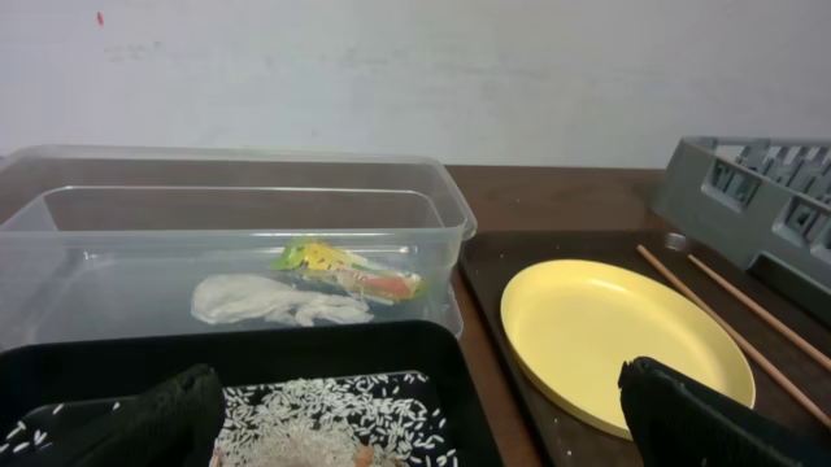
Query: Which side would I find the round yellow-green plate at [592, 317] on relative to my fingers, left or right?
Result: Right
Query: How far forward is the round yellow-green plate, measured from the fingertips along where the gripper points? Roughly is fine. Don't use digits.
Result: Nine inches
